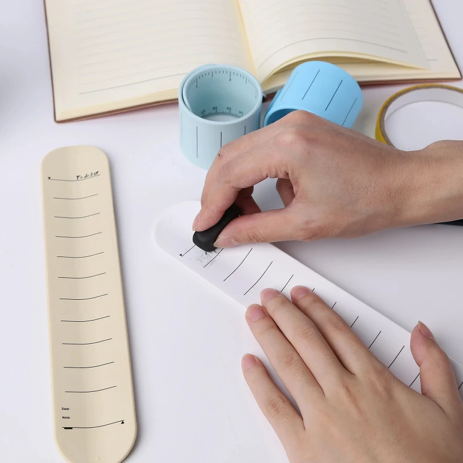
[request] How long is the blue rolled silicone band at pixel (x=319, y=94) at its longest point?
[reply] 2.3 inches
